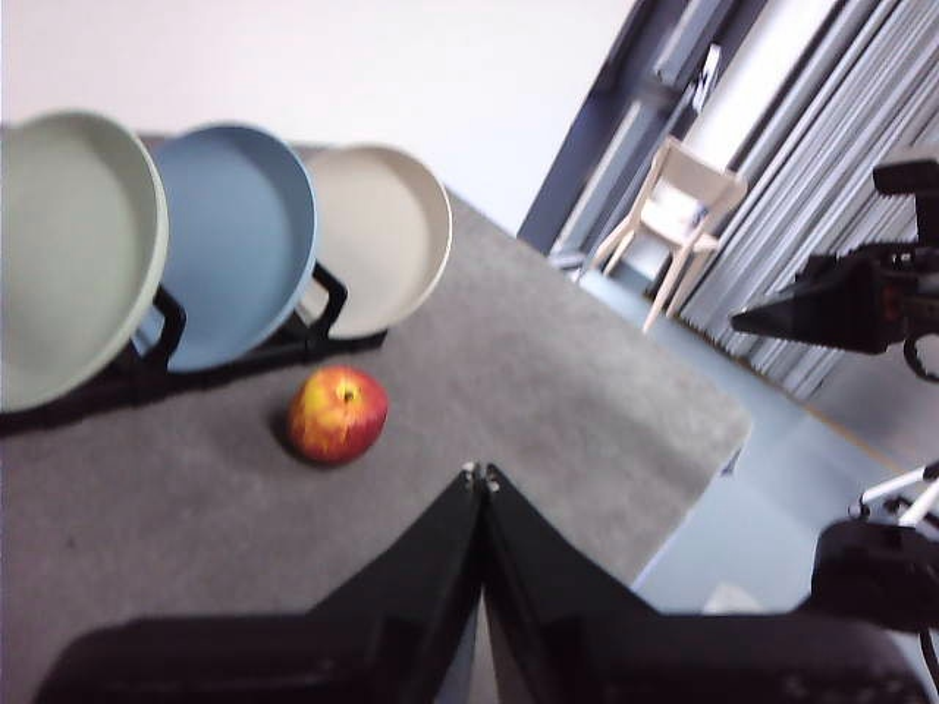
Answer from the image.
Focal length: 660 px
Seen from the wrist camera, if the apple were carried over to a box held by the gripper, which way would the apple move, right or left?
right
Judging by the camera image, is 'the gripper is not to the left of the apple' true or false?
true
